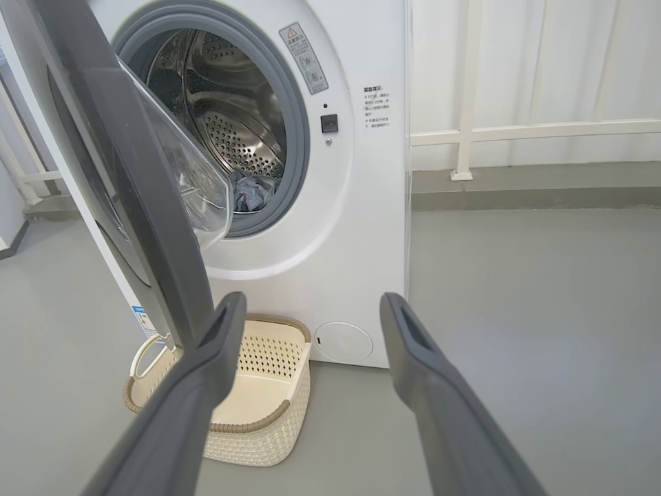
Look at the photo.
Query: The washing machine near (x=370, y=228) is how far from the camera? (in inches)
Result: 18.6 inches
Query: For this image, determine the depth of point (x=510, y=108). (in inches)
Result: 42.9 inches
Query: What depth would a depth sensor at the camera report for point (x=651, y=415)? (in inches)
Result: 20.1 inches
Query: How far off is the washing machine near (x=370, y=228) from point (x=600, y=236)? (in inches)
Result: 32.9 inches
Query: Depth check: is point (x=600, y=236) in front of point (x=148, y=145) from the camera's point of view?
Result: no
